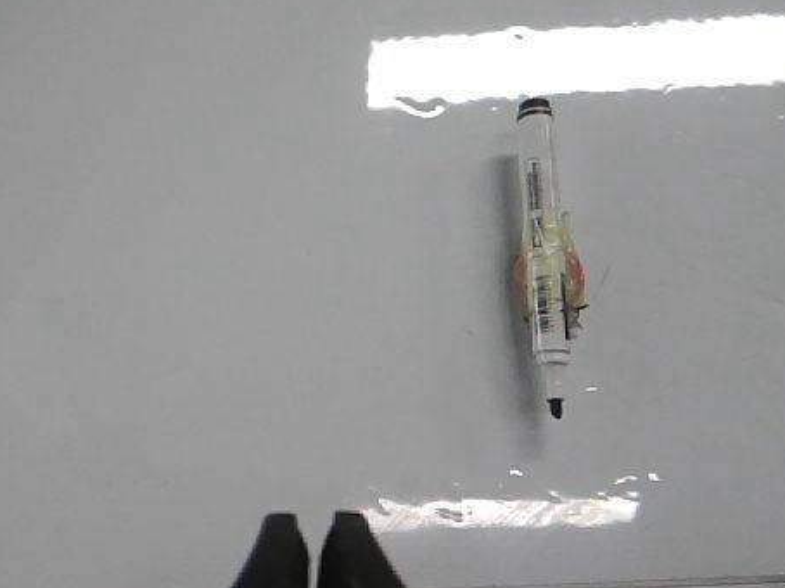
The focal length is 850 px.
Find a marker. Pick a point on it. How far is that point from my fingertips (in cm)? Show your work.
Where the fingertips would meet: pixel (310, 574), depth ≈ 11.6 cm
Marker: pixel (548, 275), depth ≈ 34.3 cm
Ahead = object depth - fingertip depth = 34.3 - 11.6 = 22.7 cm
Right of the fingertips ≈ 9.5 cm
Down from the fingertips ≈ -5.6 cm
Total distance = √(ahead² + right² + down²) = √(22.7² + 9.5² + (-5.6)²) = 25.2 cm
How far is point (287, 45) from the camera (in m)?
0.401
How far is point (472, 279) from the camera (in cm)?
36.8
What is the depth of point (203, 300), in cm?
36.4
